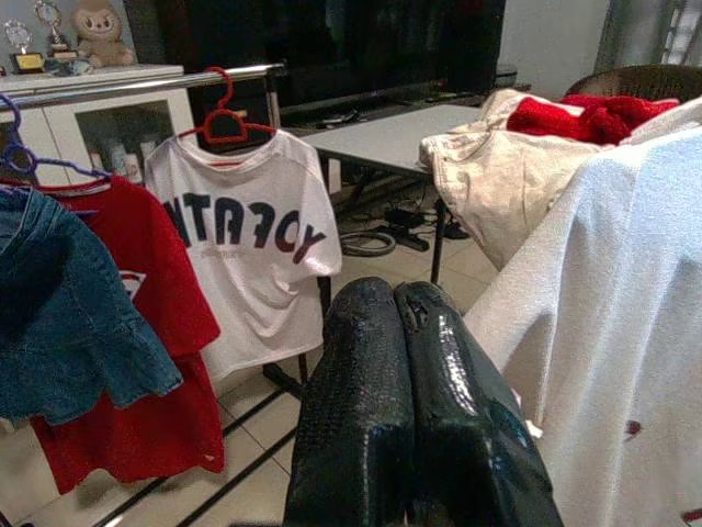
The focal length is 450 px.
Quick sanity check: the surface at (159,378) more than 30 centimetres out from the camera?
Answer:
yes
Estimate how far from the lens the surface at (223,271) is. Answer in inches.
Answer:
I'd estimate 37.8 inches.
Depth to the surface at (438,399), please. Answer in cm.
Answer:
Maybe 6.1 centimetres.
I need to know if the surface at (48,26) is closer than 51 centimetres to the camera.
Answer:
no
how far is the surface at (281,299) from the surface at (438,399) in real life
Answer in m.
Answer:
Somewhere around 0.966 metres.
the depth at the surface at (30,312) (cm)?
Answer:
63.0 centimetres from the camera.
